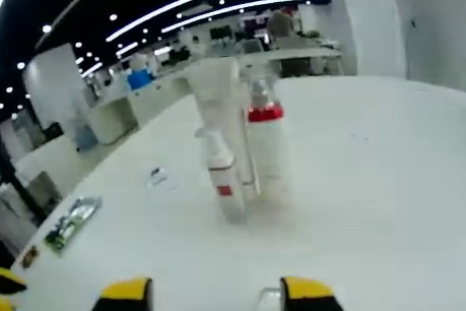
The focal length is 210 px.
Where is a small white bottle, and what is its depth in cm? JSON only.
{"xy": [219, 159], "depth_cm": 21.3}
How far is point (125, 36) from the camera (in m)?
4.186
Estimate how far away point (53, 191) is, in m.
1.593
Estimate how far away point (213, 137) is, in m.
0.207
